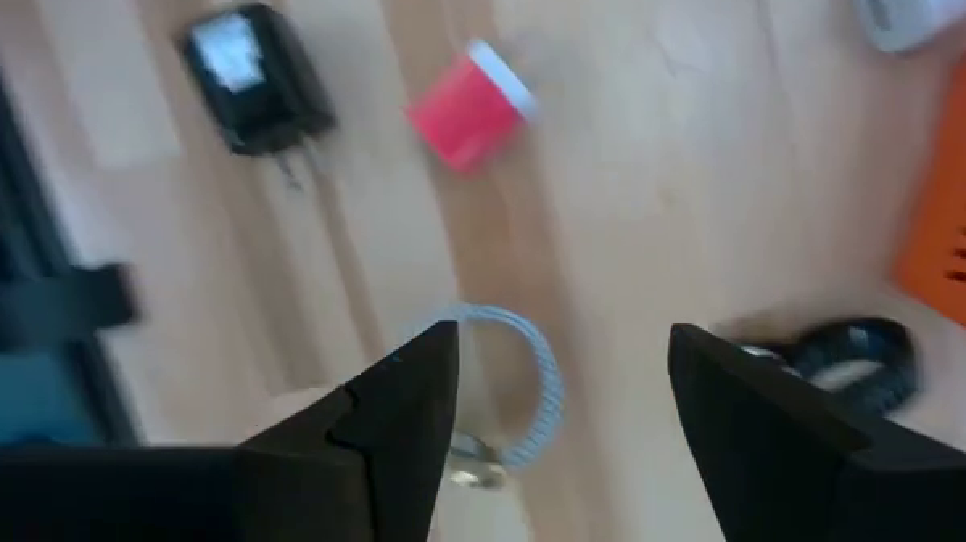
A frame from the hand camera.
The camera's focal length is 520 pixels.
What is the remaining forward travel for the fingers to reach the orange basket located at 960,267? 54mm more.
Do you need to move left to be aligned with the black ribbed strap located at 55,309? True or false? True
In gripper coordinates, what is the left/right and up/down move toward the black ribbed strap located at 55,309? It's 184mm to the left and 32mm down.
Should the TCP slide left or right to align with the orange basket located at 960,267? That's right.
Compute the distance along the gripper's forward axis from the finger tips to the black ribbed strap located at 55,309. That'd be 78mm.
